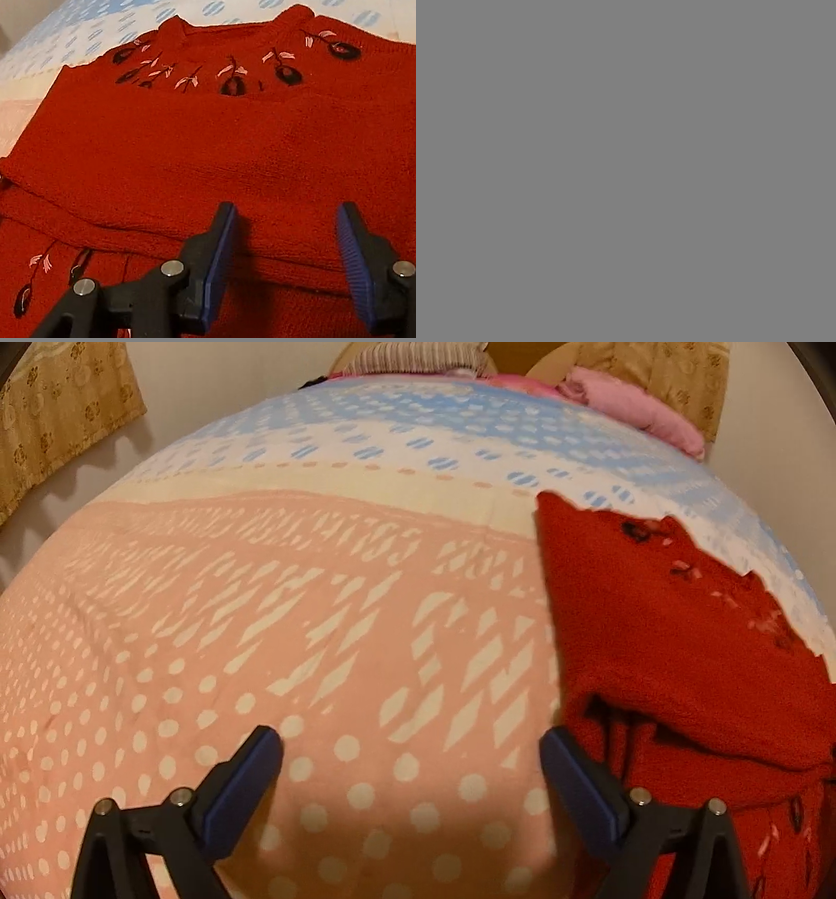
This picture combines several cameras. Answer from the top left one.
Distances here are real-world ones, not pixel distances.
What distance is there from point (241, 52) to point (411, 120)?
0.156m

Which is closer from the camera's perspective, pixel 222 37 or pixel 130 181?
pixel 130 181

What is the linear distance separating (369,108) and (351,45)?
0.086 meters

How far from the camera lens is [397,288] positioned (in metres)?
0.064

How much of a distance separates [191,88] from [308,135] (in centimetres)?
11.5

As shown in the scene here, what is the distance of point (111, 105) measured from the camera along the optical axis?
254 mm

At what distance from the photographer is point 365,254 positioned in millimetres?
77

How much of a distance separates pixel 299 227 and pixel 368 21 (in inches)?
8.17

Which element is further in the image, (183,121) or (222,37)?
(222,37)

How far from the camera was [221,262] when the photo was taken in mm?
92

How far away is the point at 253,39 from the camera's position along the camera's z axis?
9.80 inches

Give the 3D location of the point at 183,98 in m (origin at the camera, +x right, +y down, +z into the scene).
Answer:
(-0.019, -0.051, 0.220)

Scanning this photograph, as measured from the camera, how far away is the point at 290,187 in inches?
5.36

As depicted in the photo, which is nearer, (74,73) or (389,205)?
(389,205)

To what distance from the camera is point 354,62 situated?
7.46 inches

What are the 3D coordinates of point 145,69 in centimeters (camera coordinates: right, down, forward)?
(-6.5, -9.6, 28.9)

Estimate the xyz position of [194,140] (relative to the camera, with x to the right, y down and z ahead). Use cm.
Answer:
(-0.8, -1.7, 18.2)

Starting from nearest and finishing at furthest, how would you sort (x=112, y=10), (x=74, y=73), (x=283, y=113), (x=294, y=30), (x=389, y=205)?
(x=389, y=205)
(x=283, y=113)
(x=294, y=30)
(x=74, y=73)
(x=112, y=10)

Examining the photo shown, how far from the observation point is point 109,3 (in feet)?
1.915

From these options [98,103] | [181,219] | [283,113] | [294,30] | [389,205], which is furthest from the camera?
[98,103]

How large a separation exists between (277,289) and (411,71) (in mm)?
160

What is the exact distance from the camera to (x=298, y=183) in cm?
13.5

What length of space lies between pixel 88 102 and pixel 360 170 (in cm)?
24.8
